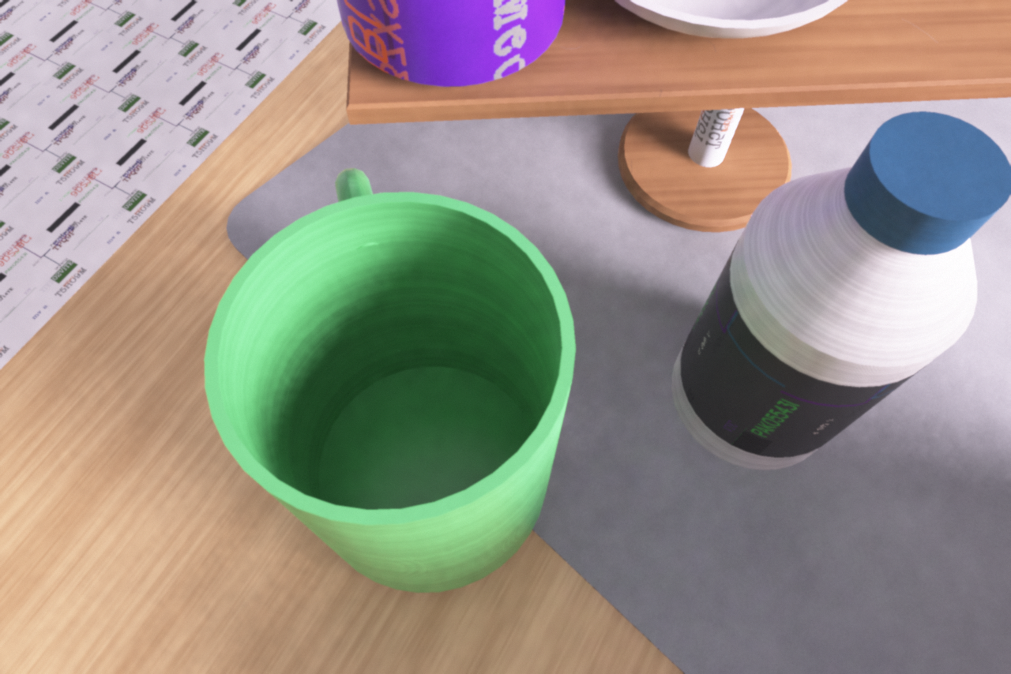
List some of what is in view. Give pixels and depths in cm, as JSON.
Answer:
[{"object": "bottle", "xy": [840, 292], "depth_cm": 17.1}]

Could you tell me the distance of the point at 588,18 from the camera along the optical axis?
220 millimetres

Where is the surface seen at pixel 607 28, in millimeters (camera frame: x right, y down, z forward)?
(31, -94, 218)

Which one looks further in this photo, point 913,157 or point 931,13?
point 931,13

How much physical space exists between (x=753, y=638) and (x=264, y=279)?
0.612 ft

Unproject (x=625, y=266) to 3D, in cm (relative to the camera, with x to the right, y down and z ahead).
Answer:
(4.9, -2.9, 29.4)

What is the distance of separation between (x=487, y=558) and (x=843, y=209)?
5.30 inches

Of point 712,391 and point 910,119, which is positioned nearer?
point 910,119

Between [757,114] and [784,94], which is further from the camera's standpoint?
[757,114]

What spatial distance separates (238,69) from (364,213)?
1.283 metres

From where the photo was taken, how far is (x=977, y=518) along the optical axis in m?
0.249

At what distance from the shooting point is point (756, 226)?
191 mm

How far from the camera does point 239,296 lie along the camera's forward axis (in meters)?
0.168

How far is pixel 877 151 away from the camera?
6.14 inches

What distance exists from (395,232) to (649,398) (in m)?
0.124

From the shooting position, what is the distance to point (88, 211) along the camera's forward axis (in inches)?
45.43

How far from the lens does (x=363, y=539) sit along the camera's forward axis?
0.159 m

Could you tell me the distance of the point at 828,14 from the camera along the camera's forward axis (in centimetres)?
22.2
